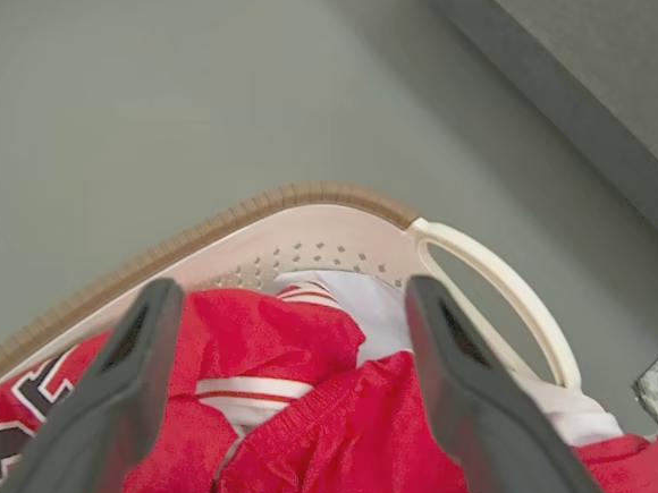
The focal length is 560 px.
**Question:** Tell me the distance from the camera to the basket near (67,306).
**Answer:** 10 inches

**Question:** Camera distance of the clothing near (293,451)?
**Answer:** 11 inches

